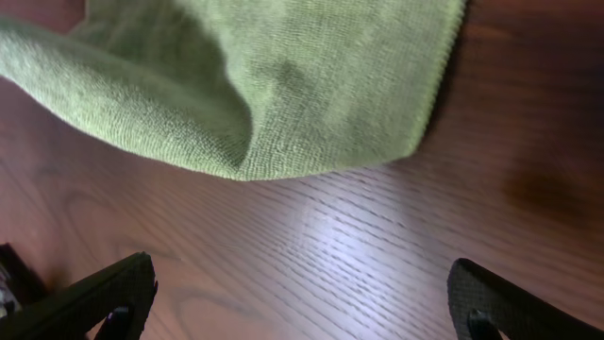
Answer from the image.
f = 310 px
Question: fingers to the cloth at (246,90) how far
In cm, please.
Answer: It measures 10.7cm.

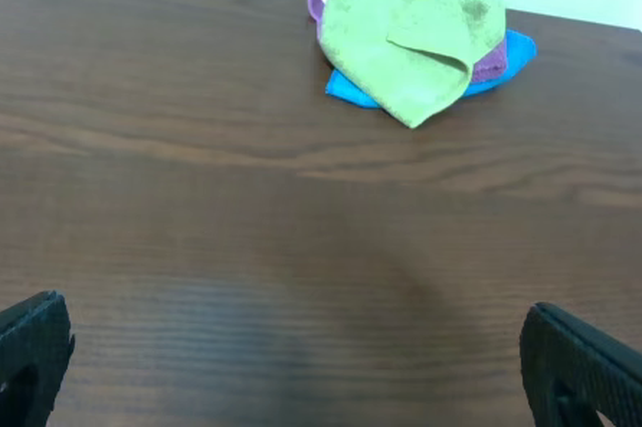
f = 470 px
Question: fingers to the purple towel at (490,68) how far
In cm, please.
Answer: It measures 38.3cm.

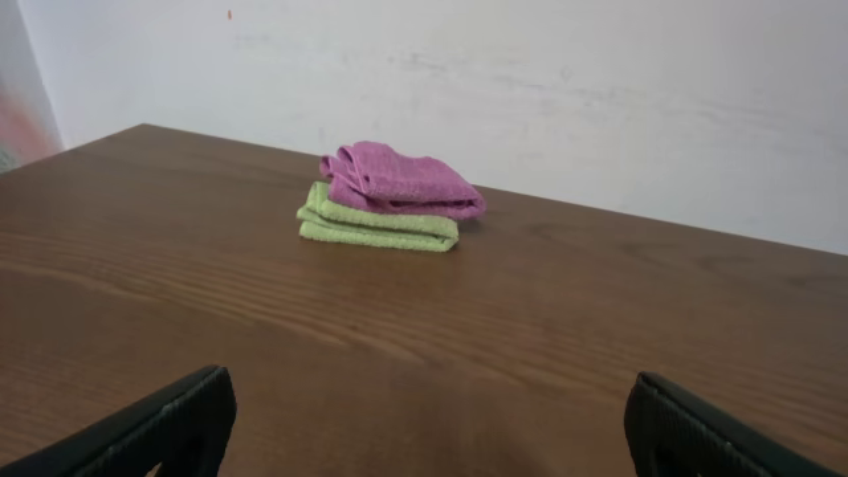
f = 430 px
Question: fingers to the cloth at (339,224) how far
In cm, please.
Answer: It measures 35.6cm.

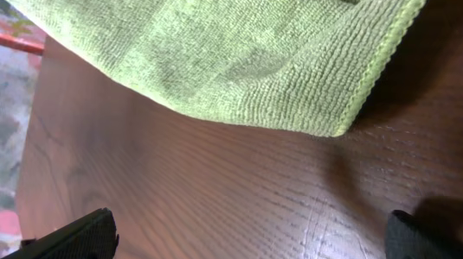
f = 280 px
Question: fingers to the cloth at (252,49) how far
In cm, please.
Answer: It measures 8.5cm.

